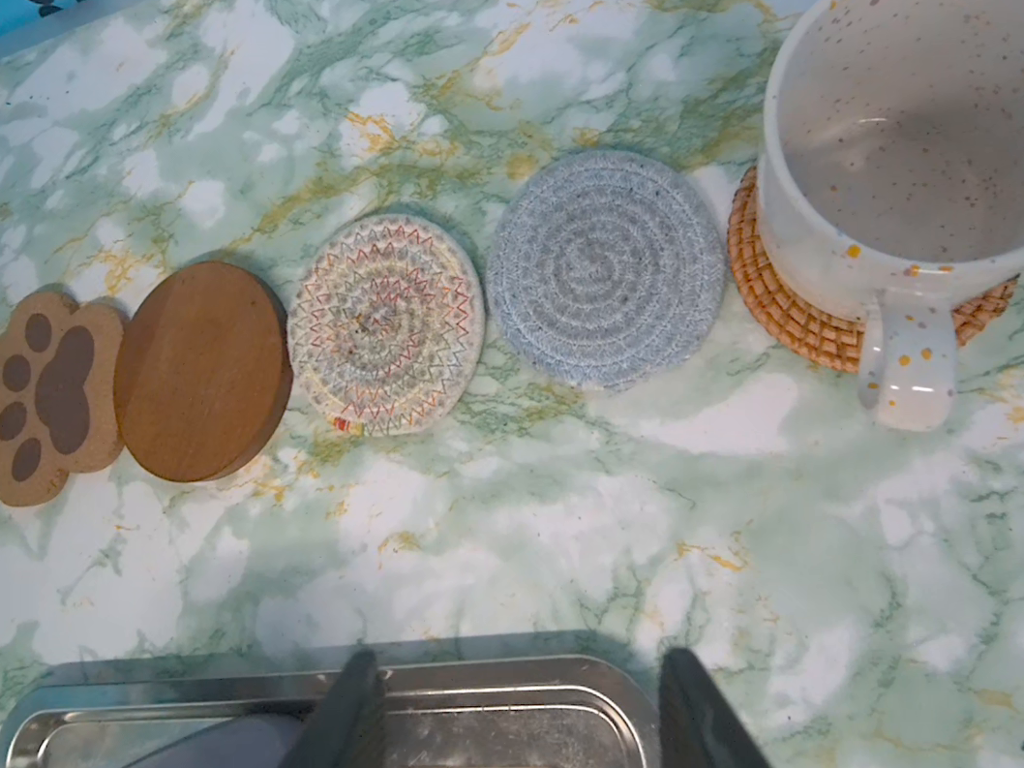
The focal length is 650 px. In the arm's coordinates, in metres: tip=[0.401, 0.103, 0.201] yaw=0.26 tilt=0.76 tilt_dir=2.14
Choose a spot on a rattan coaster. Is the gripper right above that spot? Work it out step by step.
Rattan coaster: pixel (825, 336)
Where the gripper would land: (630, 567)
Offset right in the picture ≈ 0.081 m
Offset up in the picture ≈ 0.085 m
Picture right, in the arm's axes = (cos(yaw), sin(yaw)) = (cos(0.26), sin(0.26)) = (0.966, 0.257)
Picture up, in the arm's axes = (-sin(yaw), cos(yaw)) = (-0.257, 0.966)
Move = offset right × picture right + offset up × picture up = 0.081 × (0.966, 0.257) + 0.085 × (-0.257, 0.966) = (0.056, 0.103) m
New position = tip + move = (0.401, 0.103) + (0.056, 0.103) = (0.457, 0.206) m
Distance to move = √(0.056² + 0.103²) = 0.117 m
Lined up (within 0.02 m)? 0.117 ≥ 0.02, so no
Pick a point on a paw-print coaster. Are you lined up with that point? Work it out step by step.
Paw-print coaster: pixel (44, 433)
Where the gripper would land: (630, 567)
Offset right in the picture ≈ -0.330 m
Offset up in the picture ≈ 0.057 m
Picture right, in the arm's axes = (cos(yaw), sin(yaw)) = (cos(0.26), sin(0.26)) = (0.966, 0.257)
Picture up, in the arm's axes = (-sin(yaw), cos(yaw)) = (-0.257, 0.966)
Move = offset right × picture right + offset up × picture up = -0.330 × (0.966, 0.257) + 0.057 × (-0.257, 0.966) = (-0.333, -0.030) m
New position = tip + move = (0.401, 0.103) + (-0.333, -0.030) = (0.068, 0.073) m
Distance to move = √((-0.333)² + (-0.030)²) = 0.334 m
Lined up (within 0.02 m)? 0.334 ≥ 0.02, so no
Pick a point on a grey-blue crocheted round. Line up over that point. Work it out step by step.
Grey-blue crocheted round: pixel (605, 279)
Where the gripper would land: (630, 567)
Offset right in the picture ≈ -0.006 m
Offset up in the picture ≈ 0.114 m
Picture right, in the arm's axes = (cos(yaw), sin(yaw)) = (cos(0.26), sin(0.26)) = (0.966, 0.257)
Picture up, in the arm's axes = (-sin(yaw), cos(yaw)) = (-0.257, 0.966)
Move = offset right × picture right + offset up × picture up = -0.006 × (0.966, 0.257) + 0.114 × (-0.257, 0.966) = (-0.035, 0.109) m
New position = tip + move = (0.401, 0.103) + (-0.035, 0.109) = (0.366, 0.212) m
Distance to move = √((-0.035)² + 0.109²) = 0.114 m
Already lined up (within 0.02 m)? 0.114 ≥ 0.02, so no
